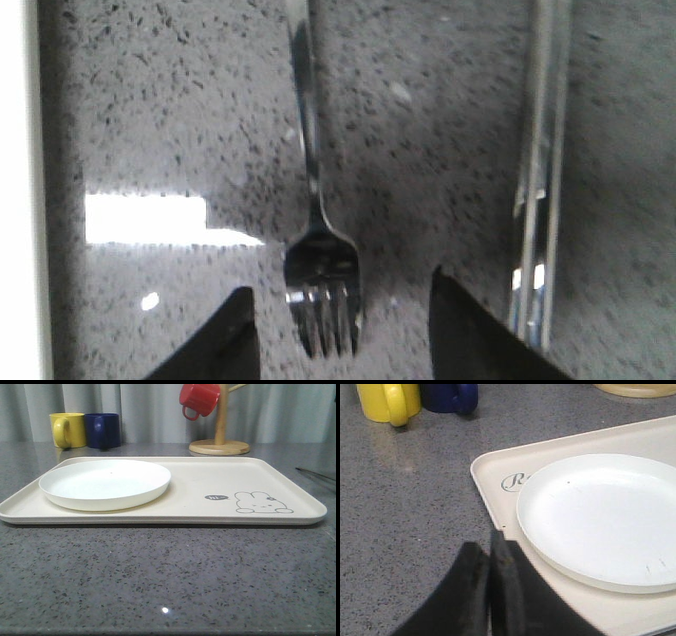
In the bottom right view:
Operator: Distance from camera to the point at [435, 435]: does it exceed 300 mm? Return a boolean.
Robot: True
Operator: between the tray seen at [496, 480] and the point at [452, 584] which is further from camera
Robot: The tray seen at [496, 480] is deeper.
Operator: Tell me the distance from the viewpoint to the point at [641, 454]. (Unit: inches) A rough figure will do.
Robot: That's 19 in.
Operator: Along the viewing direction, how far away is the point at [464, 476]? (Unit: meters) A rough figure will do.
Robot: 0.48 m or so.
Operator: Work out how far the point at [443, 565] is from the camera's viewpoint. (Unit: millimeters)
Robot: 369 mm, roughly.
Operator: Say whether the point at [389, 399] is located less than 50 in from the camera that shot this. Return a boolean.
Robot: True
